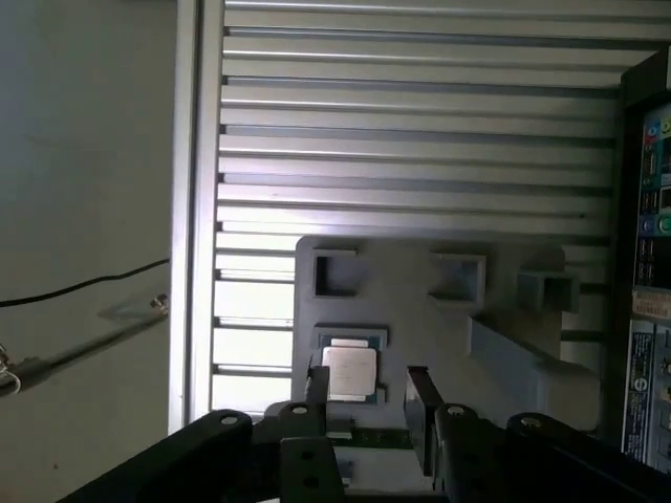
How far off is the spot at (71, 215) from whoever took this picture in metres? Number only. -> 1.204
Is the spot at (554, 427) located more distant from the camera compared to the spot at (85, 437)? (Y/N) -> N.
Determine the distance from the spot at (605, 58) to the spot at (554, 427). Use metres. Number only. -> 0.342
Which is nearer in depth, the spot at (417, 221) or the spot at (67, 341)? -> spot at (417, 221)
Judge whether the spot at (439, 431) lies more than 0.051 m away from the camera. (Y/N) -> Y.
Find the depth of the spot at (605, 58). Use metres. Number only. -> 0.329
